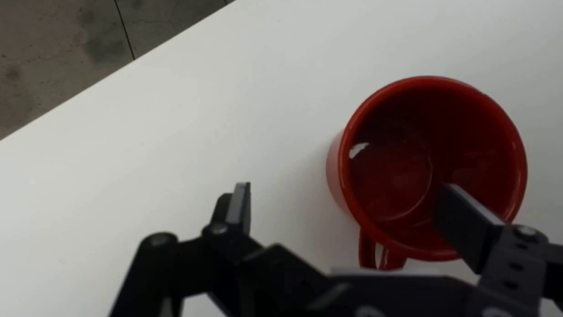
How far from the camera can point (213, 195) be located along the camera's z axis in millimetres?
248

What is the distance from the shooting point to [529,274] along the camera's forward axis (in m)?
0.092

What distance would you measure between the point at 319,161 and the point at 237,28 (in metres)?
0.119

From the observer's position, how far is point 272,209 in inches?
9.71

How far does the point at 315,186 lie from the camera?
0.813ft

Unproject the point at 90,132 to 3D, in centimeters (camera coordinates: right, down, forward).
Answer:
(-14.3, -1.9, 25.1)

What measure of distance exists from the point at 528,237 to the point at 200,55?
22.8cm

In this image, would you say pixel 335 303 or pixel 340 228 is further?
pixel 340 228

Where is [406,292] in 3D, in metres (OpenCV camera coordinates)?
(0.034, 0.036, 0.091)

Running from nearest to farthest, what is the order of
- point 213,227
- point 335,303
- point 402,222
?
point 335,303 < point 213,227 < point 402,222

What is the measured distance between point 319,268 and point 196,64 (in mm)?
178

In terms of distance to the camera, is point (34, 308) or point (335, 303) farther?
point (34, 308)

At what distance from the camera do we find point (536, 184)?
0.247 metres

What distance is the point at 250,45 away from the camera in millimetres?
255

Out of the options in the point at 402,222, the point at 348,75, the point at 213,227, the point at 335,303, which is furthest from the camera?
the point at 348,75

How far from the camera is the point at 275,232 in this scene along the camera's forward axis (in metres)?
0.246

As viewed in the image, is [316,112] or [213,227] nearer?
[213,227]

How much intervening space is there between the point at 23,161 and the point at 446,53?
32.7 centimetres

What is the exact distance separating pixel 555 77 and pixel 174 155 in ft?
0.951

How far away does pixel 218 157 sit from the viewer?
249 millimetres

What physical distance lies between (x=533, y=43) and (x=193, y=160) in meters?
0.270

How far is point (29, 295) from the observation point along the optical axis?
24.3 cm

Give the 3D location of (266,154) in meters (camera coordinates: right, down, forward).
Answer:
(-0.011, -0.003, 0.249)
